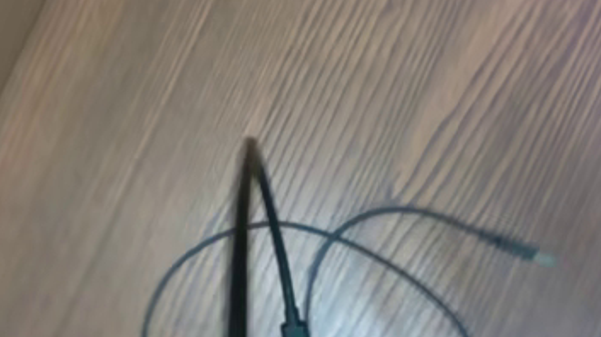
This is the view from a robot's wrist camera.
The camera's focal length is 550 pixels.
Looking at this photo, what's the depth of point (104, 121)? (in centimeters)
Point (104, 121) sits about 49.0 cm away.
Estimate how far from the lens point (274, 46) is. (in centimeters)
Point (274, 46) sits about 47.1 cm away.
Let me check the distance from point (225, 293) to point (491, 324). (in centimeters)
Somewhere around 19.8 cm.
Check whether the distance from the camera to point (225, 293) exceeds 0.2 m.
yes
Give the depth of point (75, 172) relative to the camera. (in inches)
Estimated at 19.2 in.
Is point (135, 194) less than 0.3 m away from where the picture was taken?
no
